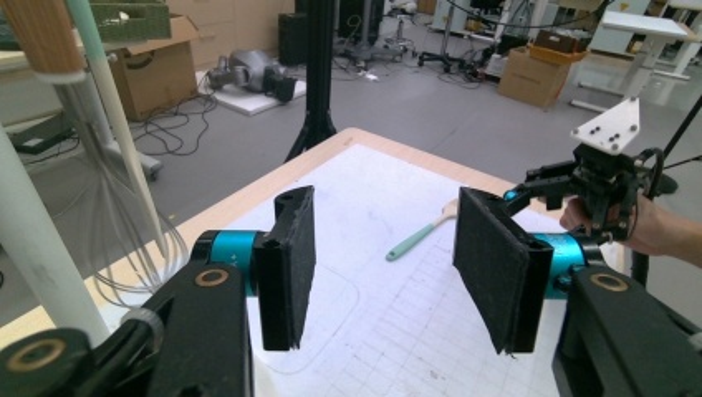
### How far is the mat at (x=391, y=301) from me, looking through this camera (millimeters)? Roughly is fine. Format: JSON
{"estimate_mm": 441}

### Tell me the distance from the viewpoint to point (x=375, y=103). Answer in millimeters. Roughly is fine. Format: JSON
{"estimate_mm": 2714}

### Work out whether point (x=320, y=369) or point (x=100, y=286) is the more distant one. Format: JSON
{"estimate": "point (x=100, y=286)"}

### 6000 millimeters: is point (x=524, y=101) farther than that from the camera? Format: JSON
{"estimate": false}

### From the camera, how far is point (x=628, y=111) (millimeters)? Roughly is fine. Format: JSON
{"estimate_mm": 372}

